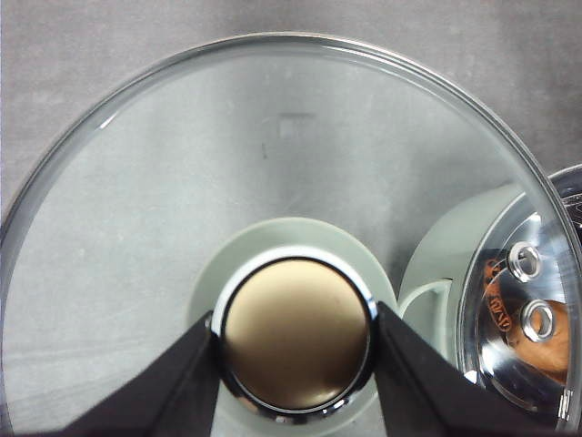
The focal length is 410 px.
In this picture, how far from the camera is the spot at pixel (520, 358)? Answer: Approximately 0.262 meters.
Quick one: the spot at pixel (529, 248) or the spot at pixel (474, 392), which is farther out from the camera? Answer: The spot at pixel (529, 248) is more distant.
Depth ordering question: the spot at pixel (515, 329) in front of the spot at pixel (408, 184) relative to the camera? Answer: Yep
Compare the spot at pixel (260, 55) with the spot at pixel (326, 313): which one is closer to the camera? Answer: The spot at pixel (326, 313) is nearer.
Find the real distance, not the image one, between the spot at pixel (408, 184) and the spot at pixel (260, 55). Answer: 0.271 meters or so.
